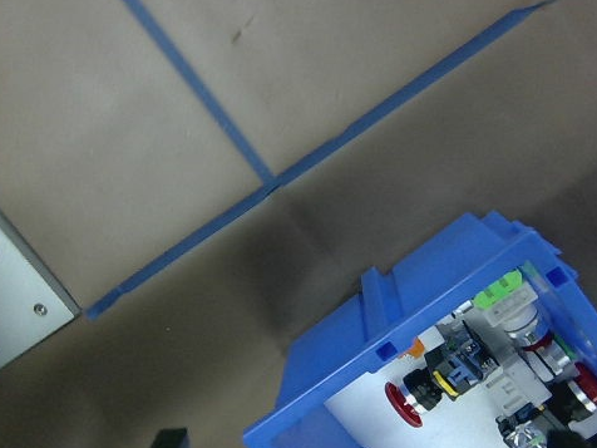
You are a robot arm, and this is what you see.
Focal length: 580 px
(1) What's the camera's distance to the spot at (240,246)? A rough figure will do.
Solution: around 45 centimetres
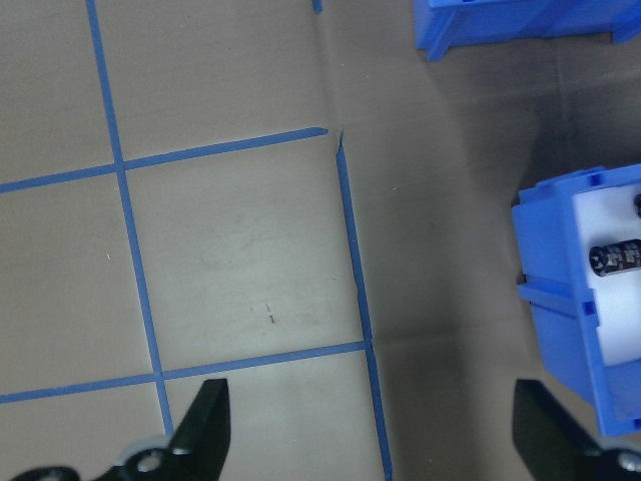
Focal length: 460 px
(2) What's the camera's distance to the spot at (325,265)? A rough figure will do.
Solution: around 50 centimetres
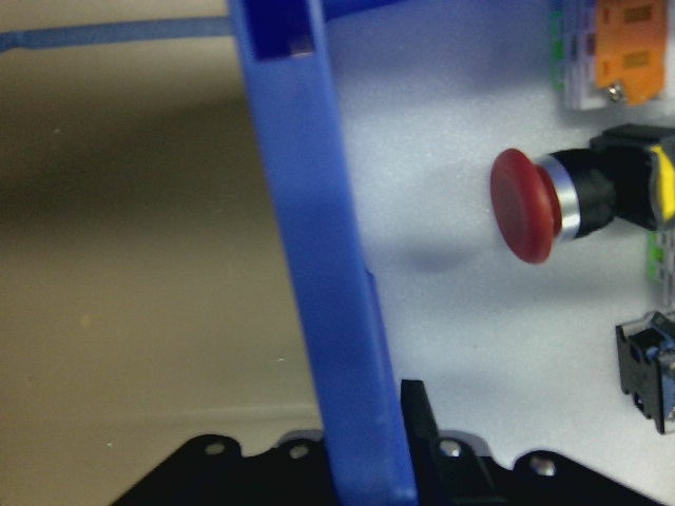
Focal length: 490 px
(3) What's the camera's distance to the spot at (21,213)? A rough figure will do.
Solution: around 29 centimetres
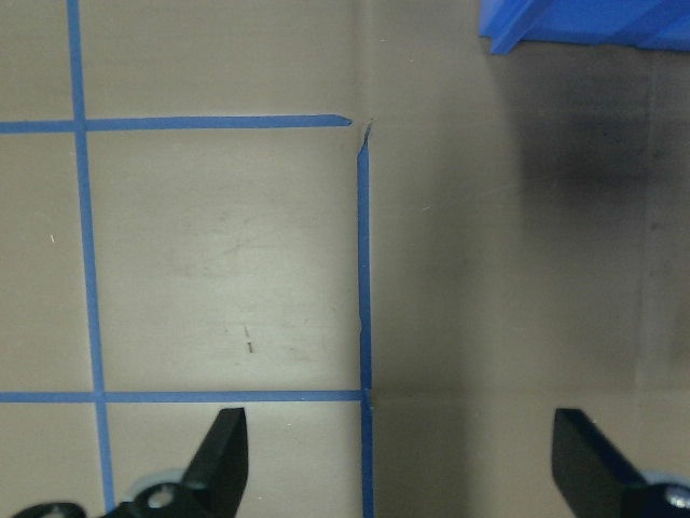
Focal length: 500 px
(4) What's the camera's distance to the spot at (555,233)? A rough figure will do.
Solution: around 42 centimetres
